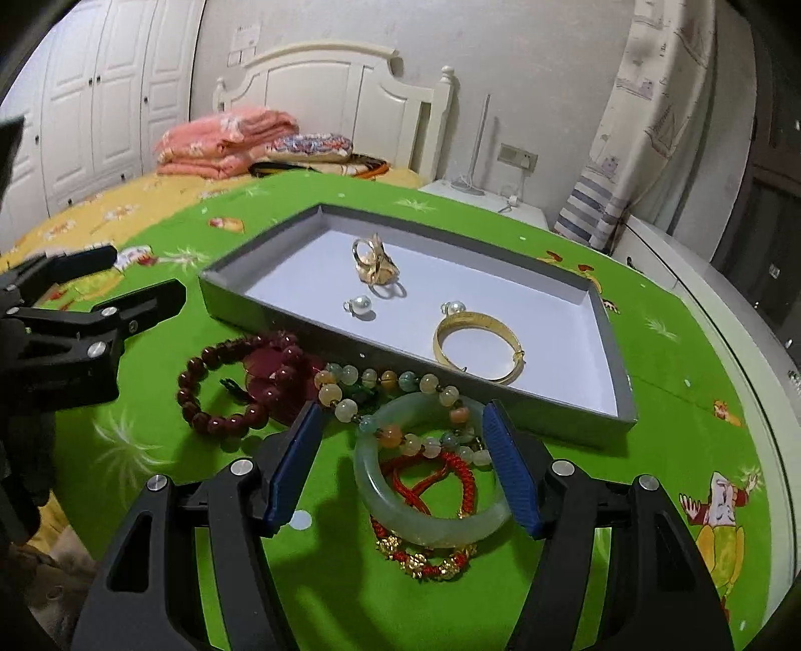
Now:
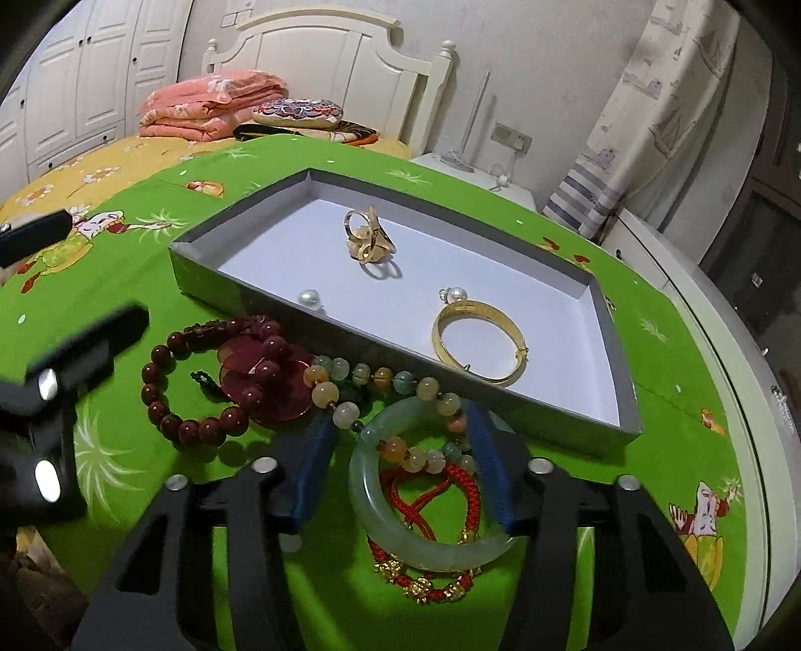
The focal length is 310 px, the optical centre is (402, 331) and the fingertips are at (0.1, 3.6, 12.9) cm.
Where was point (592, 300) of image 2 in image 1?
[591, 304]
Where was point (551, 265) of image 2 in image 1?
[552, 276]
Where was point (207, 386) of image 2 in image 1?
[234, 391]
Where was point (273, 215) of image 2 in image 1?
[290, 247]
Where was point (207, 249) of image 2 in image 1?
[232, 276]
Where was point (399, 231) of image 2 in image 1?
[404, 255]
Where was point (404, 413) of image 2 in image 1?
[406, 407]
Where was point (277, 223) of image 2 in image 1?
[294, 254]
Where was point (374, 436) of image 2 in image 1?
[371, 426]
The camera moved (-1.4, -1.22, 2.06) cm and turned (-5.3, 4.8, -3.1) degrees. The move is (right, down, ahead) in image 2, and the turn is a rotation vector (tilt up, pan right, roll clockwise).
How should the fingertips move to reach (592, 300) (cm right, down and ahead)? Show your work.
In image 1: (591, 304)
Lens distortion: large, but it mostly cancels out here
With the camera's turn undone = (591, 304) rotated by (5.3, -4.8, 3.1) degrees = (561, 286)
Disparity in x = 561 - 592 = -31 px
Pixels from centre = 561 - 402 = 159 px
Depth = (focal length * move right - pixels from centre * move ahead) / disparity = (310 * (-1.4) - 159 * 2.06) / (-31) = (-434 - 327.54) / (-31) = -761.54 / (-31) = 24.6 cm
Right of the camera: about 17.5 cm
Down from the camera: about -2.9 cm
From the fingertips = (right, down, depth) - fingertips = (17.5, -2.9, 24.6) - (0.1, 3.6, 12.9) = (17.4, -6.5, 11.7) cm
Between the fingers? no
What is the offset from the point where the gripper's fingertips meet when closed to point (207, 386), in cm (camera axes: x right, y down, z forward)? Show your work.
In image 1: (234, 391)
Lens distortion: too large to triangulate
Depth by eye: about 12.3 cm
Right of the camera: about -9.2 cm
Down from the camera: about 2.6 cm
From the fingertips = (right, down, depth) - fingertips = (-9.2, 2.6, 12.3) - (0.1, 3.6, 12.9) = (-9.3, -1.0, -0.6) cm
Between the fingers? no
